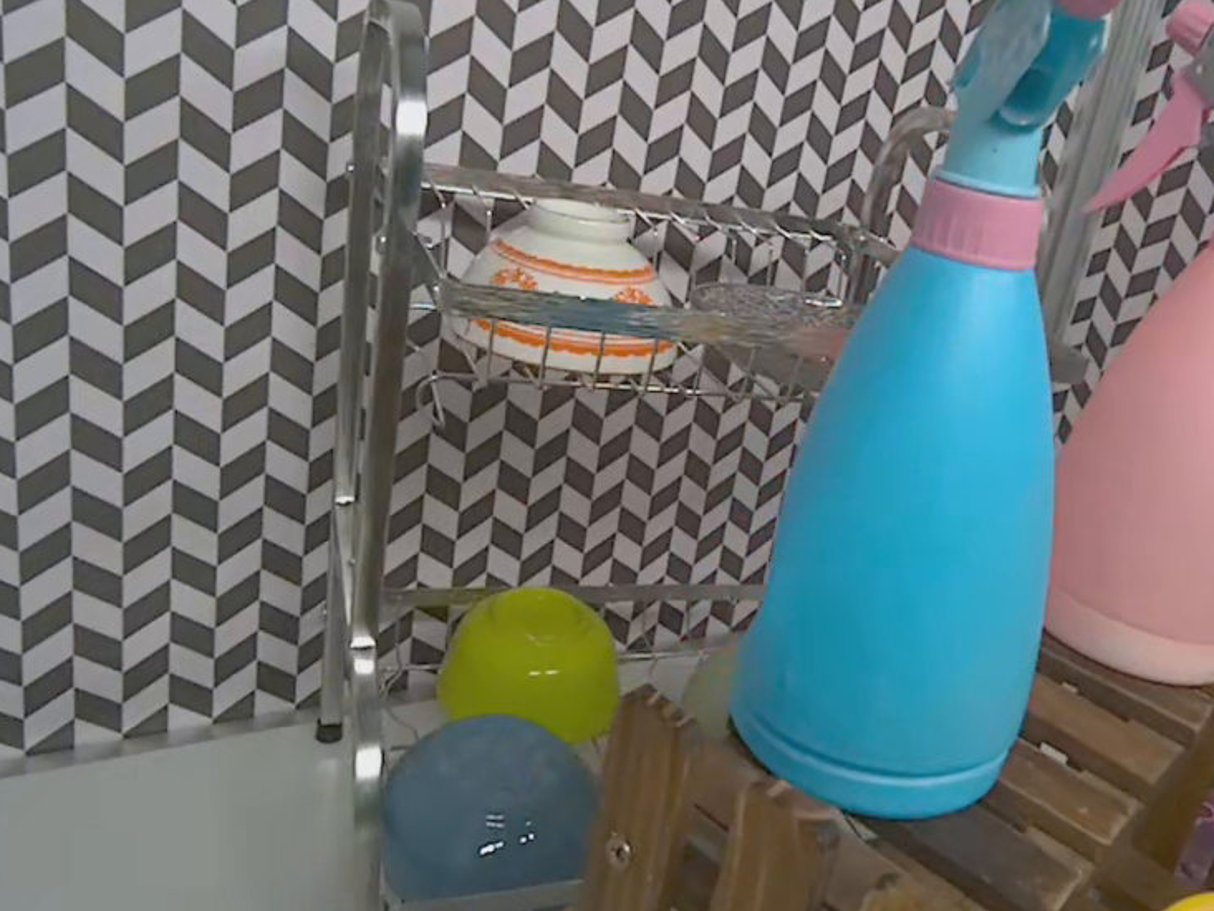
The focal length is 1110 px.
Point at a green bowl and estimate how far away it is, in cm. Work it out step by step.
Location: (530, 650)
Edges: (451, 644), (617, 676)
Size in the image = sqrt((617 - 451)**2 + (676 - 644)**2) = 169 px
Real size ~ 10.0 cm
Distance = focal length * real size / size in the image = 1110 * 10.0 / 169 = 65.7 cm
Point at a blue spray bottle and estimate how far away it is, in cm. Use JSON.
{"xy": [883, 669], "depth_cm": 27.4}
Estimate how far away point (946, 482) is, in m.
0.265
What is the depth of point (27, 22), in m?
0.518
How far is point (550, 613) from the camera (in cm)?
66.9
